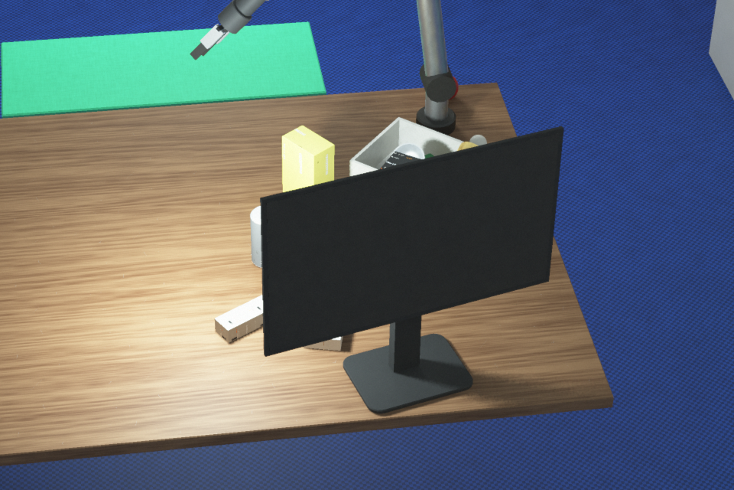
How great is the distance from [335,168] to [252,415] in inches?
31.75

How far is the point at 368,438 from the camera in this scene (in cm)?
473.1

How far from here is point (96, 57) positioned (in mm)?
5378

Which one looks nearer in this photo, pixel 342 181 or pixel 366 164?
pixel 342 181

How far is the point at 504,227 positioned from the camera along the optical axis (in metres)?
3.582

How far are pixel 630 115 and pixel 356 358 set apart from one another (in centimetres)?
234.5

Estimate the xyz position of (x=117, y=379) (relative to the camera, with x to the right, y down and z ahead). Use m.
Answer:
(-0.484, 0.260, 3.699)

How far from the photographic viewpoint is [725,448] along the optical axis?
185.97 inches

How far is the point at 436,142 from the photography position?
13.926 ft

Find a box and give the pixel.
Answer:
[306, 159]

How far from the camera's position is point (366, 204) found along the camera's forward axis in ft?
11.190

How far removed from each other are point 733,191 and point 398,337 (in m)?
2.173

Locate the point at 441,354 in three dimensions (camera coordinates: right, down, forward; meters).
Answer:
(0.147, 0.216, 3.754)

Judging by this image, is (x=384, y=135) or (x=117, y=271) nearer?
(x=117, y=271)

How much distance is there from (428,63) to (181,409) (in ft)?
3.475

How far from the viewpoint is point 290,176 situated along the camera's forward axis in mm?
4109

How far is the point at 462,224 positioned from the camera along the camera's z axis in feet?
11.596

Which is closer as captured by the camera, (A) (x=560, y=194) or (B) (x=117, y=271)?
(B) (x=117, y=271)
